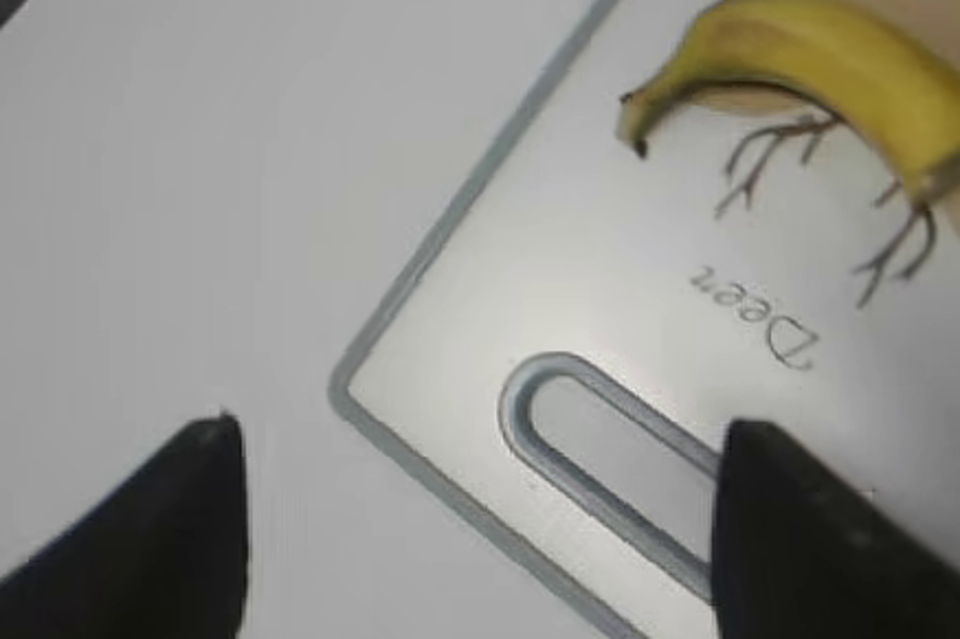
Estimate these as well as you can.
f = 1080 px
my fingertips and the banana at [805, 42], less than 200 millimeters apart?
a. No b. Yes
a

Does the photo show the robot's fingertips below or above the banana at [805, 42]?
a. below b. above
a

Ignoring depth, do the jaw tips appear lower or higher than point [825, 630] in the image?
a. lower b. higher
b

